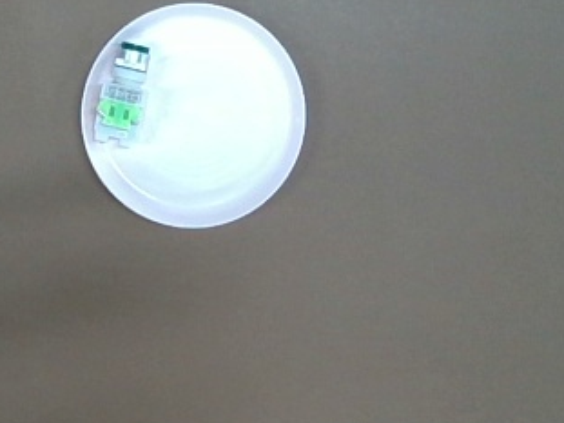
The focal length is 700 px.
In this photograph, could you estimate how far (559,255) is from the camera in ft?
2.15

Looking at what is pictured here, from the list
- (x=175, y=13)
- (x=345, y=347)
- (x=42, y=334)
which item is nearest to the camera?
(x=175, y=13)

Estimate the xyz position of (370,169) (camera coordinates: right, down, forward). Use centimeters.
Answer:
(7.4, -3.6, 61.9)

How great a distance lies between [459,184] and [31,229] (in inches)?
14.62

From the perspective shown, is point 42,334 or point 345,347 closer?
point 42,334

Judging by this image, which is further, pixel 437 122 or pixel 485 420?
pixel 485 420

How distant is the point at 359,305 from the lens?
0.64m

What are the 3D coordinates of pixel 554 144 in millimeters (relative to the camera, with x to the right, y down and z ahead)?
(228, -58, 636)

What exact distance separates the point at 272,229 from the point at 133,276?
129 millimetres

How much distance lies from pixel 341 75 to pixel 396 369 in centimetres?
26.6

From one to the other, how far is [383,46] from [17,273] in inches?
14.54

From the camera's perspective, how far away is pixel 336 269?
63.1cm

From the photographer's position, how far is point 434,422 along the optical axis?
671 mm

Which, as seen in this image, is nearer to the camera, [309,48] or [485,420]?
[309,48]

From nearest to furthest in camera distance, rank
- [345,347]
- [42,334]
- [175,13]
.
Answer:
[175,13]
[42,334]
[345,347]

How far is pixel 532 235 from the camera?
2.130 feet

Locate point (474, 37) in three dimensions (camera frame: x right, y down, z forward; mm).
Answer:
(157, -145, 610)

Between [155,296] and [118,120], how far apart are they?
16.2 centimetres

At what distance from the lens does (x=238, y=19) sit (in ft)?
1.87

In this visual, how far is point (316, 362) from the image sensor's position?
0.65m

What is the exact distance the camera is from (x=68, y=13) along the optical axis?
55.9cm

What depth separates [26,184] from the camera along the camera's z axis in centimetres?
58.0

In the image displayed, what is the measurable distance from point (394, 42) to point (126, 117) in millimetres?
232
